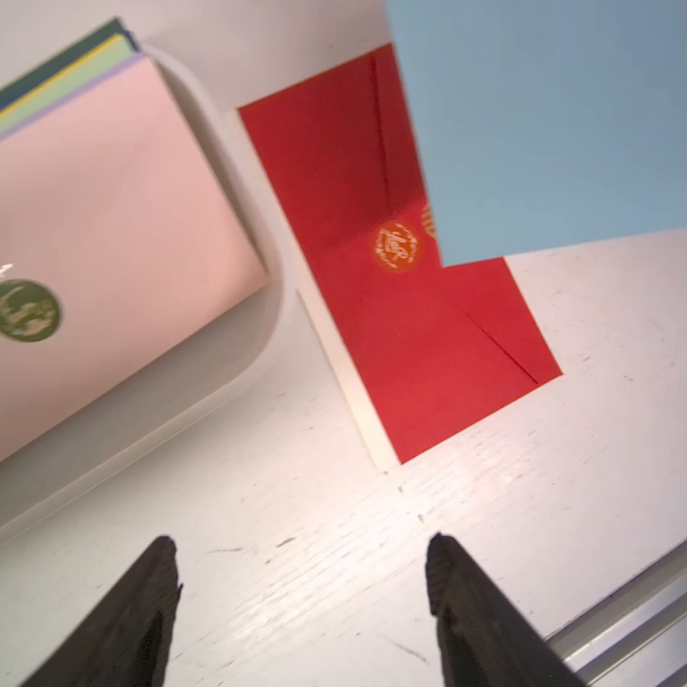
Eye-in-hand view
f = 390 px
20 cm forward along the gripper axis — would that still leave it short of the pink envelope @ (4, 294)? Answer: No
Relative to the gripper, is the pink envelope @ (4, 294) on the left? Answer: Yes
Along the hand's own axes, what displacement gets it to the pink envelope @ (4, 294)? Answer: Left 13.2 cm; up 2.8 cm; forward 9.4 cm
